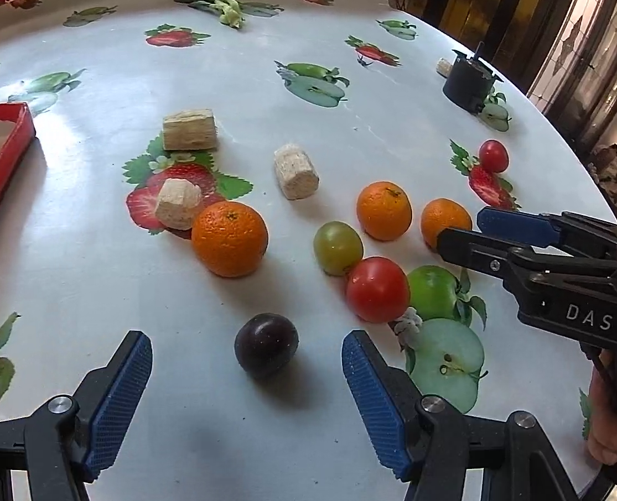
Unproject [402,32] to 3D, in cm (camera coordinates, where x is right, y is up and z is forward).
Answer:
(19.1, 39.2, 51.7)

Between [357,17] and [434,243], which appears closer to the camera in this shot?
[434,243]

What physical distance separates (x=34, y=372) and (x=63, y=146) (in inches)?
6.28

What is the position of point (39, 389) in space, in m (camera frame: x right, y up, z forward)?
(-0.114, -0.063, 0.105)

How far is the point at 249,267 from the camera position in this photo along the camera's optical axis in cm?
15.7

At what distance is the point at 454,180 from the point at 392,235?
0.389ft

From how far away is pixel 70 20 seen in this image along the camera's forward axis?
12.65 inches

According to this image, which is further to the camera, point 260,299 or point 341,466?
point 260,299

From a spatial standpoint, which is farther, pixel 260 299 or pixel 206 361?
pixel 260 299

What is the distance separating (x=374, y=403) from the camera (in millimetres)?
89

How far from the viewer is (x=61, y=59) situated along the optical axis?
251mm

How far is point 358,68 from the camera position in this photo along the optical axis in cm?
35.7

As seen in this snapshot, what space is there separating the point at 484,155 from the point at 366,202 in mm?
181

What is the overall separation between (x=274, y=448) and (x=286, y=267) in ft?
0.298

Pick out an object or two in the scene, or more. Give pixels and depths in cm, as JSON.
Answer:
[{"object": "dark plum", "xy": [266, 344], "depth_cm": 12.9}]

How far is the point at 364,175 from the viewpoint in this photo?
23.9 cm

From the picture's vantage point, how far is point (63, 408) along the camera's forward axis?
0.060 meters

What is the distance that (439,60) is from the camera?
1.532 ft
